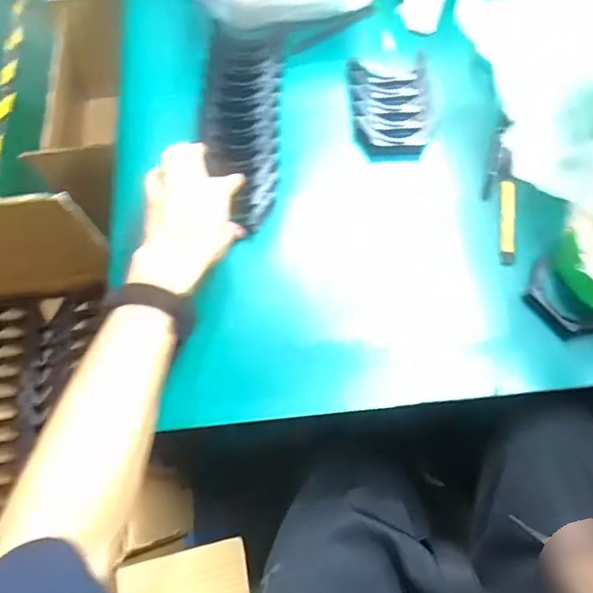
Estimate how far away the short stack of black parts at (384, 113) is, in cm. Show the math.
Edge pixels: (418, 56), (418, 158)
True size ≈ 12.0 cm
Apparent size = 158 − 56 = 102 px
Focal length ≈ 500 px
Distance from the camera = focal length × true size ÷ apparent size = 500 × 12.0 ÷ 102 = 58.8 cm
